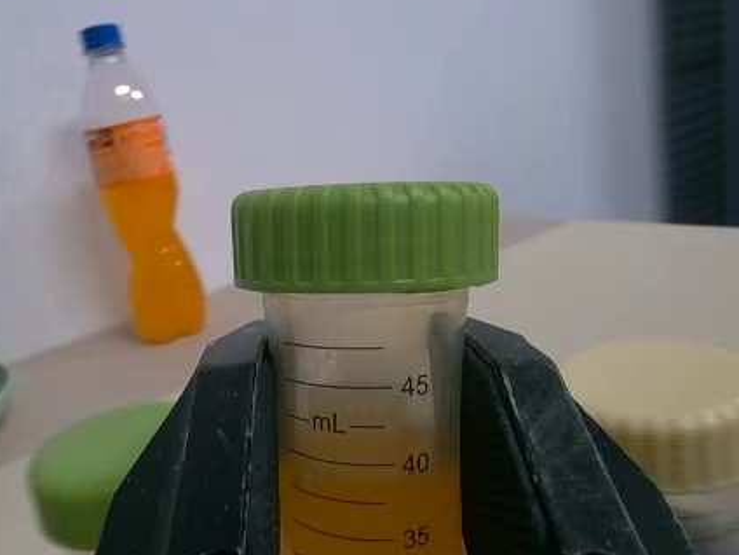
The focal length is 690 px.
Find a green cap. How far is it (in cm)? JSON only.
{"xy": [347, 236], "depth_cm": 7.5}
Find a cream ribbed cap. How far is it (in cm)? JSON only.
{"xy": [687, 411], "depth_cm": 11.1}
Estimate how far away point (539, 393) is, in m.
0.07
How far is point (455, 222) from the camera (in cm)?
7.6
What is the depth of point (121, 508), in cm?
6.4
